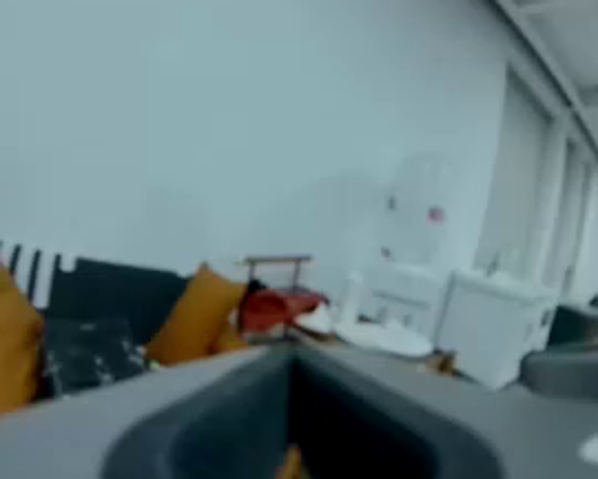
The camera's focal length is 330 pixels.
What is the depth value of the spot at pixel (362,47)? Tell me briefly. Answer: About 139 cm.
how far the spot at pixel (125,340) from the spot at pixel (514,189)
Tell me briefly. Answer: approx 314 cm
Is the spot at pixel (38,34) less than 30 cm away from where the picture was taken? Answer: No
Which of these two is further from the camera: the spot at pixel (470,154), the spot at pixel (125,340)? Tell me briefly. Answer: The spot at pixel (470,154).
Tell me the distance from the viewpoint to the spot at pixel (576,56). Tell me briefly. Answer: 234 cm from the camera.
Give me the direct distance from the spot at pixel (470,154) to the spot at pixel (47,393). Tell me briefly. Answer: Just about 238 cm.
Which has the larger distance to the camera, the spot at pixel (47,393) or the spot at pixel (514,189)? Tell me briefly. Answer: The spot at pixel (514,189).
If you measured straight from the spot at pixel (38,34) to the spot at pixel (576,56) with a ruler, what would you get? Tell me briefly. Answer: It's about 397 cm.
